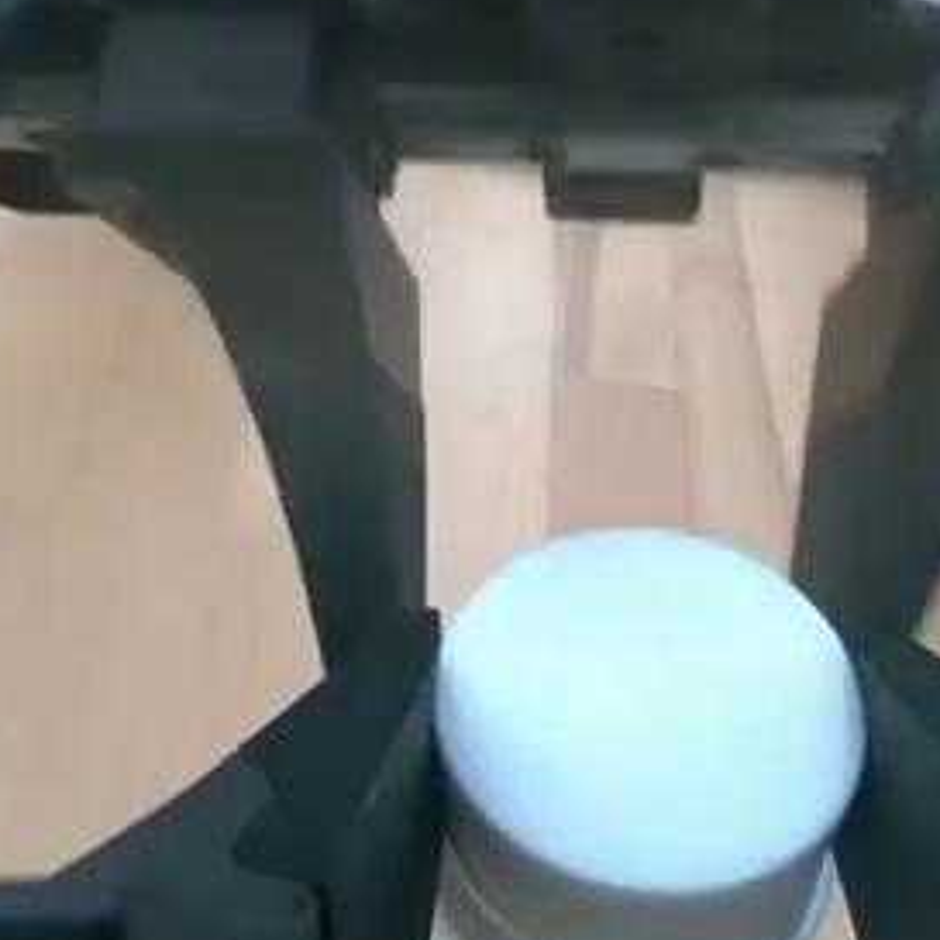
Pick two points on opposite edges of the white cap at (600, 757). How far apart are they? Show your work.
Actual span ≈ 3.4 cm
Edge pixels: (445, 757), (862, 757)
Span in pixels = 862 − 445 = 417 px
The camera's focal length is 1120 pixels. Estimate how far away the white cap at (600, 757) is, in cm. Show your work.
Depth = focal length × actual span ÷ span in pixels = 1120 × 3.4 ÷ 417 = 9.1 cm
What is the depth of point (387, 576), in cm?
12.5
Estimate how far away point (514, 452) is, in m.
0.36
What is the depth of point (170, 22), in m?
0.11
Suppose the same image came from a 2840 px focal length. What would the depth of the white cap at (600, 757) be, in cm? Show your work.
Depth = focal length × actual span ÷ span in pixels = 2840 × 3.4 ÷ 417 = 23.2 cm
